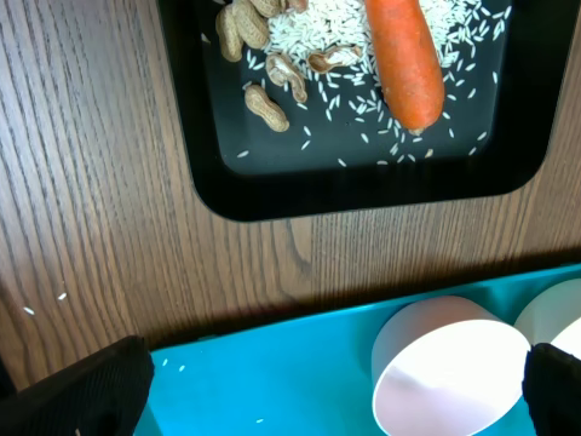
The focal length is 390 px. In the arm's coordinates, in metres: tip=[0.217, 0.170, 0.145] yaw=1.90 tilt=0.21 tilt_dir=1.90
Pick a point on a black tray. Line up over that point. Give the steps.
Black tray: at (287, 182)
Going straight down, the gripper lands at: (283, 164)
Offset right in the image ≈ 0.002 m
Offset up in the image ≈ -0.010 m
Image right, in the arm's axes = (cos(yaw), sin(yaw)) = (cos(1.90), sin(1.90)) = (-0.323, 0.946)
Image up, in the arm's axes = (-sin(yaw), cos(yaw)) = (-0.946, -0.323)
Move = offset right × image right + offset up × image up = 0.002 × (-0.323, 0.946) + (-0.010) × (-0.946, -0.323) = (0.009, 0.005) m
Goal = tip + move = (0.217, 0.170) + (0.009, 0.005) = (0.226, 0.175) m
Distance to move = √(0.009² + 0.005²) = 0.010 m
Lined up to begin with (within 0.02 m)? 0.010 < 0.02, so yes
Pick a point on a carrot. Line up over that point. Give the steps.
Carrot: at (406, 53)
Going straight down, the gripper lands at: (283, 164)
Offset right in the image ≈ 0.059 m
Offset up in the image ≈ 0.061 m
Image right, in the arm's axes = (cos(yaw), sin(yaw)) = (cos(1.90), sin(1.90)) = (-0.323, 0.946)
Image up, in the arm's axes = (-sin(yaw), cos(yaw)) = (-0.946, -0.323)
Move = offset right × image right + offset up × image up = 0.059 × (-0.323, 0.946) + 0.061 × (-0.946, -0.323) = (-0.077, 0.036) m
Goal = tip + move = (0.217, 0.170) + (-0.077, 0.036) = (0.140, 0.206) m
Distance to move = √((-0.077)² + 0.036²) = 0.085 m
Lined up to begin with (within 0.02 m)? 0.085 ≥ 0.02, so no
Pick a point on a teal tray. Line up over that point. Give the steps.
Teal tray: at (271, 379)
Going straight down, the gripper lands at: (283, 164)
Offset right in the image ≈ -0.017 m
Offset up in the image ≈ -0.172 m
Image right, in the arm's axes = (cos(yaw), sin(yaw)) = (cos(1.90), sin(1.90)) = (-0.323, 0.946)
Image up, in the arm's axes = (-sin(yaw), cos(yaw)) = (-0.946, -0.323)
Move = offset right × image right + offset up × image up = -0.017 × (-0.323, 0.946) + (-0.172) × (-0.946, -0.323) = (0.168, 0.039) m
Goal = tip + move = (0.217, 0.170) + (0.168, 0.039) = (0.385, 0.209) m
Distance to move = √(0.168² + 0.039²) = 0.172 m
Lined up to begin with (within 0.02 m)? 0.172 ≥ 0.02, so no
